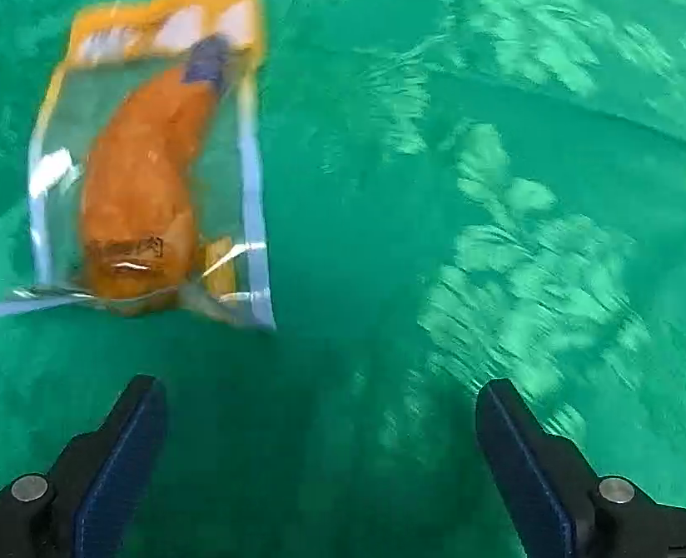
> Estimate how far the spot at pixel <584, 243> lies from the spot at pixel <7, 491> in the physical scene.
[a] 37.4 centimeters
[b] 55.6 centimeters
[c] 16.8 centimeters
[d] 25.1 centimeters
[c] 16.8 centimeters
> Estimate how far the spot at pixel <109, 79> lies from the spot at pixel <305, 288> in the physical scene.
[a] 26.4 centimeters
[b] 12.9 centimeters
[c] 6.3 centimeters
[b] 12.9 centimeters
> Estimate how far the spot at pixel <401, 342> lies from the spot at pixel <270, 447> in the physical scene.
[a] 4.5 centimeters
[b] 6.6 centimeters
[a] 4.5 centimeters
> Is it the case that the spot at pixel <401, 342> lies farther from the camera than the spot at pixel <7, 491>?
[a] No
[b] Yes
[b] Yes
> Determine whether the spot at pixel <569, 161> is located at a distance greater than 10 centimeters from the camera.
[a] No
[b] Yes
[b] Yes
